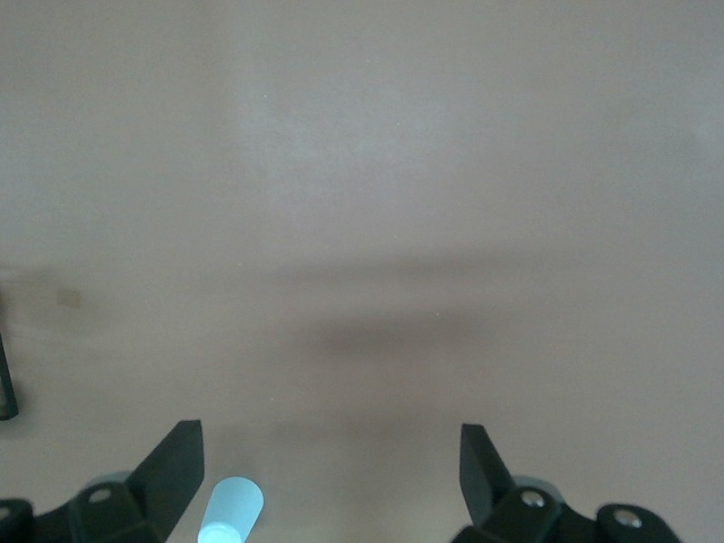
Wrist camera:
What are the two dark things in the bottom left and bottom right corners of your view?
My gripper's fingers
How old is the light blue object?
I can't tell its age from a photo.
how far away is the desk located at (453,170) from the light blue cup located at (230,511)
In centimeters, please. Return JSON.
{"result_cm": 52.6}
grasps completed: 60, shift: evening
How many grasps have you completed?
I have completed 60 grasps.
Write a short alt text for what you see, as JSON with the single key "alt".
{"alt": "A light blue cylindrical object near two black gripper fingers, above a plain beige-grey surface."}
